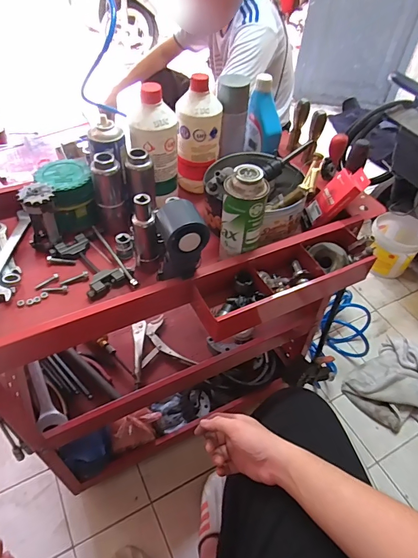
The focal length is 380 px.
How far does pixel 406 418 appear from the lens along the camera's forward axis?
1.197 m

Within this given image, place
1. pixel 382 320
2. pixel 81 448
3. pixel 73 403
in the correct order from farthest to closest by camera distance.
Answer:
1. pixel 382 320
2. pixel 81 448
3. pixel 73 403

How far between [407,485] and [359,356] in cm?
39.1

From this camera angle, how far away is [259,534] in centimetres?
53.3

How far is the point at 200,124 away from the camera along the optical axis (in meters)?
0.703

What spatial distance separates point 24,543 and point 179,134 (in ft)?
3.411

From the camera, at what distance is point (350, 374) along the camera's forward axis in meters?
1.271

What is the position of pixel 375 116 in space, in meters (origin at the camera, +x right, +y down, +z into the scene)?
(0.592, -0.580, 1.353)

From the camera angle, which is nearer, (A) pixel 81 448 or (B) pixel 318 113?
(B) pixel 318 113

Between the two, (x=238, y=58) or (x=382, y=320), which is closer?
(x=238, y=58)

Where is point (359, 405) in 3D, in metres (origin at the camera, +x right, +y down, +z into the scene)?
(0.475, 0.398, 1.217)

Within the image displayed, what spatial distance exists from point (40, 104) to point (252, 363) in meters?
1.967

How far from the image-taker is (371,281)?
63.66 inches

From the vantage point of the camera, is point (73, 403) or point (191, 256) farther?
point (73, 403)

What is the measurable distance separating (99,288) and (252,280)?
24.3 cm

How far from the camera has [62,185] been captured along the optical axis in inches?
25.77

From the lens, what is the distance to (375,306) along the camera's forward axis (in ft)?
5.059

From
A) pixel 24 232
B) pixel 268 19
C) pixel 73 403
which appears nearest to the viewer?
pixel 24 232

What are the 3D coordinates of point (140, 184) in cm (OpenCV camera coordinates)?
(-11.9, -16.4, 66.0)

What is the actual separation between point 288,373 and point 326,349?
0.805 feet

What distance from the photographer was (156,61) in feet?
5.302

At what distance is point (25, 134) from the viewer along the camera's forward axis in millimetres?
2049

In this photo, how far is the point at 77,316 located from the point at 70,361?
295 millimetres
